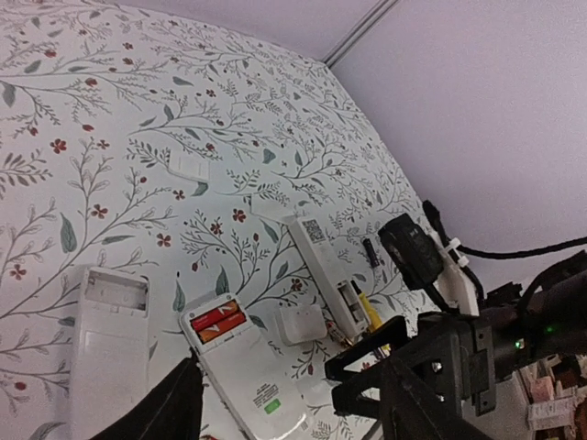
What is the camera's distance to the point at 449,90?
675mm

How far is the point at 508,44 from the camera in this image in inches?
21.69

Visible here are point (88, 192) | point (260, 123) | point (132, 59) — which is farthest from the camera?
point (260, 123)

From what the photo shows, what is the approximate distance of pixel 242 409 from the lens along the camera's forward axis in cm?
20.7

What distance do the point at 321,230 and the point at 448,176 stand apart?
508 mm

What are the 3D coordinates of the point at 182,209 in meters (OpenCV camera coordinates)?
(-0.103, -0.006, 0.287)

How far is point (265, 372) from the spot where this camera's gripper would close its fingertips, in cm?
16.5

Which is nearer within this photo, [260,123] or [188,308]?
[188,308]

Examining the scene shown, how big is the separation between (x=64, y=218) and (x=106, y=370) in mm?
124

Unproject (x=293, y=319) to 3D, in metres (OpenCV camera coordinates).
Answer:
(0.002, 0.100, 0.290)

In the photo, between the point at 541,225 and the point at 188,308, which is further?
the point at 541,225

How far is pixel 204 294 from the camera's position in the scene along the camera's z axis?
25.6 cm

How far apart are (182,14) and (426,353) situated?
648mm

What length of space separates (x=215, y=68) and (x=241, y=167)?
8.18 inches

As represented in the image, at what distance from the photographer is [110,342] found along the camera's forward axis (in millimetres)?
173

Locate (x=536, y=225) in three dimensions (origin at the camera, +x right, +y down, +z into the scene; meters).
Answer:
(0.577, 0.022, 0.581)

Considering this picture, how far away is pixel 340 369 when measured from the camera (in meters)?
0.232

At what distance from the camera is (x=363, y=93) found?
834 mm

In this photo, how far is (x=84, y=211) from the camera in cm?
22.0

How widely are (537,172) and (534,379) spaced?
697 millimetres

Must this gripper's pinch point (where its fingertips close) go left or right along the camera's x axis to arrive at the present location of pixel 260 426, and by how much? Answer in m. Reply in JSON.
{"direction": "left", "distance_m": 0.024}

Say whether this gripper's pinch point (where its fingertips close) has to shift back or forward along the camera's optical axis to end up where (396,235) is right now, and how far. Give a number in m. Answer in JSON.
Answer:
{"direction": "forward", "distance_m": 0.120}

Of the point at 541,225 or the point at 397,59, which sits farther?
the point at 397,59

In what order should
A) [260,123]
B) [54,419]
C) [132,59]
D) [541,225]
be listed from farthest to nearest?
1. [541,225]
2. [260,123]
3. [132,59]
4. [54,419]

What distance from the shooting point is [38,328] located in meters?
0.155

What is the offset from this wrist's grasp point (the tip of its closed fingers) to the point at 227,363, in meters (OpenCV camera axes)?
(-0.050, 0.064, 0.130)

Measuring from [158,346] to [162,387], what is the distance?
158 millimetres
